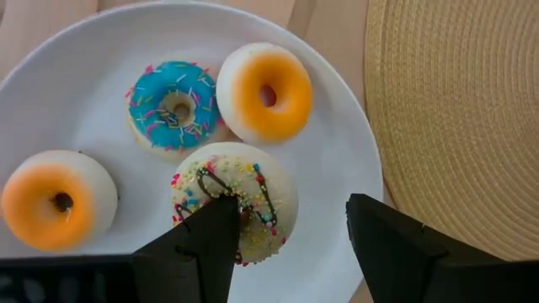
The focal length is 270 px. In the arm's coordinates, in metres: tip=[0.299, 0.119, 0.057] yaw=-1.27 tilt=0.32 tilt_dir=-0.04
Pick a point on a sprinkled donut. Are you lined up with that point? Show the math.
Sprinkled donut: at (240, 198)
Where the gripper would land: (296, 201)
Offset right in the picture ≈ -0.023 m
Offset up in the picture ≈ 0.005 m
Picture right, in the arm's axes = (cos(yaw), sin(yaw)) = (cos(-1.27), sin(-1.27)) = (0.296, -0.955)
Picture up, in the arm's axes = (-sin(yaw), cos(yaw)) = (0.955, 0.296)
Move = offset right * picture right + offset up * picture up = -0.023 * (0.296, -0.955) + 0.005 * (0.955, 0.296) = (-0.002, 0.023) m
Goal = tip + move = (0.299, 0.119) + (-0.002, 0.023) = (0.297, 0.142) m
Distance to move = sqrt((-0.002)^2 + 0.023^2) = 0.023 m
Lined up (within 0.02 m)? 0.023 >= 0.02, so no
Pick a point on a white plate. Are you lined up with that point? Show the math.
White plate: at (338, 151)
Where the gripper would land: (296, 201)
Offset right in the picture ≈ 0.033 m
Offset up in the picture ≈ 0.018 m
Picture right, in the arm's axes = (cos(yaw), sin(yaw)) = (cos(-1.27), sin(-1.27)) = (0.296, -0.955)
Picture up, in the arm's axes = (-sin(yaw), cos(yaw)) = (0.955, 0.296)
Move = offset right * picture right + offset up * picture up = 0.033 * (0.296, -0.955) + 0.018 * (0.955, 0.296) = (0.027, -0.026) m
Goal = tip + move = (0.299, 0.119) + (0.027, -0.026) = (0.326, 0.093) m
Distance to move = sqrt(0.027^2 + (-0.026)^2) = 0.037 m
Lined up (within 0.02 m)? 0.037 >= 0.02, so no
